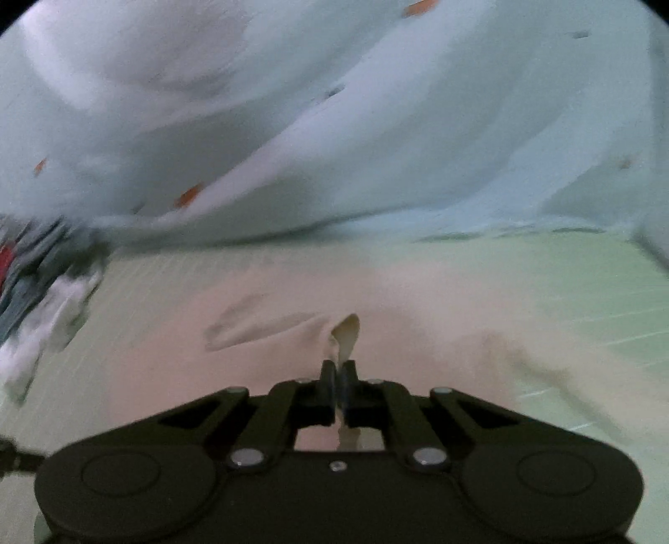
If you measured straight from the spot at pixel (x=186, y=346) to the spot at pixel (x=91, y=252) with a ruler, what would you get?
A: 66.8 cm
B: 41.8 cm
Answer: B: 41.8 cm
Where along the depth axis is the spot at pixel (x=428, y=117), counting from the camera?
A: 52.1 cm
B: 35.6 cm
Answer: B: 35.6 cm
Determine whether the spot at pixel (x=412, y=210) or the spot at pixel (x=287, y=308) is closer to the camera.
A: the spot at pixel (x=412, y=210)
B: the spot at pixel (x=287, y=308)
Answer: B: the spot at pixel (x=287, y=308)
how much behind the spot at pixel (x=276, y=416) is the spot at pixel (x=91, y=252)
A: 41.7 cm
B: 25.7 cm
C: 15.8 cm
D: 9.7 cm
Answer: A: 41.7 cm
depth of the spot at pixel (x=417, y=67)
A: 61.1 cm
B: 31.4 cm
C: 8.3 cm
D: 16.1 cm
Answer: B: 31.4 cm
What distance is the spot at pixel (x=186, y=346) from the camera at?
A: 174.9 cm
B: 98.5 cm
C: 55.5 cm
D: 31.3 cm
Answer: D: 31.3 cm
